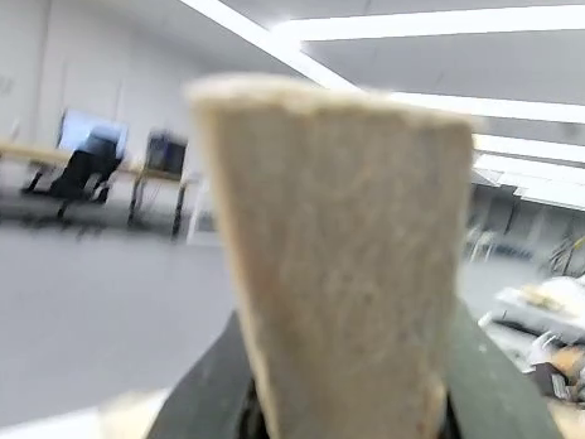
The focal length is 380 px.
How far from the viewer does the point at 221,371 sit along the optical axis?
0.210ft

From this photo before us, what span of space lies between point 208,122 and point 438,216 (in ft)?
0.114

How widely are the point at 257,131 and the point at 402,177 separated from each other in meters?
0.021

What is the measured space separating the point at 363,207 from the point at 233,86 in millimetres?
24

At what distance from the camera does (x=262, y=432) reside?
5.9 cm

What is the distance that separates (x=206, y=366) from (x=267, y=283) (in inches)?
0.84

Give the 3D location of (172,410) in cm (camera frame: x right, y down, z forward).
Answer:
(-2.0, 3.1, 6.1)

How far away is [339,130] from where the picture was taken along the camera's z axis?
5.4 centimetres

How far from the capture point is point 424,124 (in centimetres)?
5.4

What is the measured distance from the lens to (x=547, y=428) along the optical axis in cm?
5.4

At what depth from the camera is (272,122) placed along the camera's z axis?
0.176ft

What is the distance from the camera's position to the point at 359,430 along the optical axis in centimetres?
5.7

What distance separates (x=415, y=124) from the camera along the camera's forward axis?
0.054 meters

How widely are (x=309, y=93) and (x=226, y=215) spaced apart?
0.020m

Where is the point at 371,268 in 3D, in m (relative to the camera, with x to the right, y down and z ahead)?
(0.012, 0.007, 0.056)

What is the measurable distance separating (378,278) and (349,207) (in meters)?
0.012

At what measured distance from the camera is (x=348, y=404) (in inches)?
2.23

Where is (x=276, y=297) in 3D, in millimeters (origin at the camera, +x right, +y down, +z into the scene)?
(-2, 12, 57)
